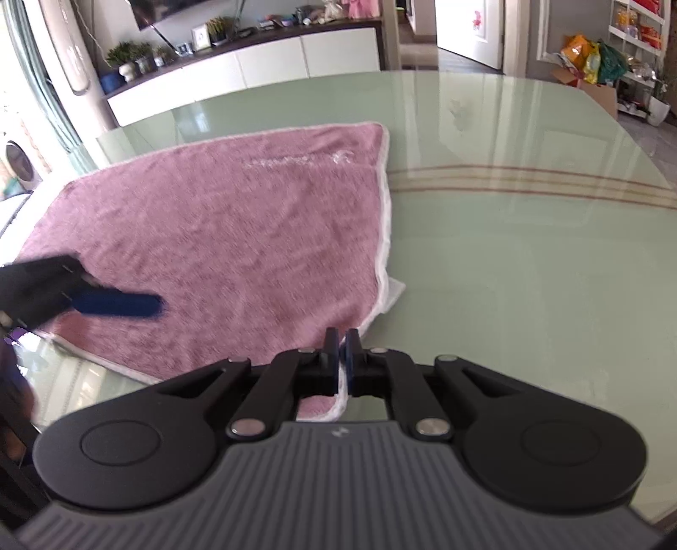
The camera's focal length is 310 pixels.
Prompt: How far away from the viewer does point (129,345) sit? (in centimetres)
Response: 21.2

Prompt: How far away from the viewer does the towel at (220,237) sit? (in centimetres)
Response: 27.3

Prompt: How far away from the viewer does point (136,200) sit? (in centimetres)
Response: 35.4

Prompt: How far away from the viewer does point (498,126) sit? (in centimetres)
Response: 32.9

Prompt: How far away from the viewer does point (433,98) sit? (in centimetres)
Response: 39.4

Prompt: How far away from the viewer does point (142,334) sit? (in centimetres)
Response: 21.7

Prompt: Say whether point (235,25) sits closer to the lens than point (354,10) does.
Response: no

